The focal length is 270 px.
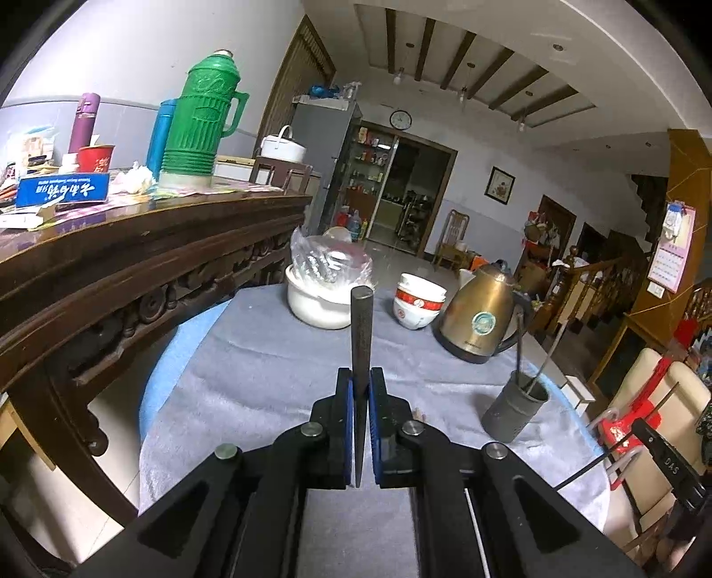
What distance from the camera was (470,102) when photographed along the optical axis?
3065mm

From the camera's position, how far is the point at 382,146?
4215 mm

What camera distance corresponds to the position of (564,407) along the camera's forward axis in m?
0.47

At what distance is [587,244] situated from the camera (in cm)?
403.5

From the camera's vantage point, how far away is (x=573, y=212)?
3.89 m

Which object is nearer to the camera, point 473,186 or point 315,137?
point 315,137

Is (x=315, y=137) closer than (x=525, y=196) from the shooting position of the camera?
Yes

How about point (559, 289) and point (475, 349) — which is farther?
point (559, 289)

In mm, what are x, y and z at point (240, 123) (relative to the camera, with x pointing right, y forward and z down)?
(-914, 1700, -1450)

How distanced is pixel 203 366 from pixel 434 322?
0.58 metres

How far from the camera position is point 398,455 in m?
0.07

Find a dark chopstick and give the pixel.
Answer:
(362, 338)

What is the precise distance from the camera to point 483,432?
0.38 meters

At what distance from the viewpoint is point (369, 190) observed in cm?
451.3

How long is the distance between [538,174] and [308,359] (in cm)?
542.0

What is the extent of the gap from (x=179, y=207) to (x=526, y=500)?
17.09 inches

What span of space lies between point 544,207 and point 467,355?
5174 millimetres

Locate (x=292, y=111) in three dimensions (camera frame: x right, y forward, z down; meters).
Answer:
(-0.708, 2.462, -2.180)
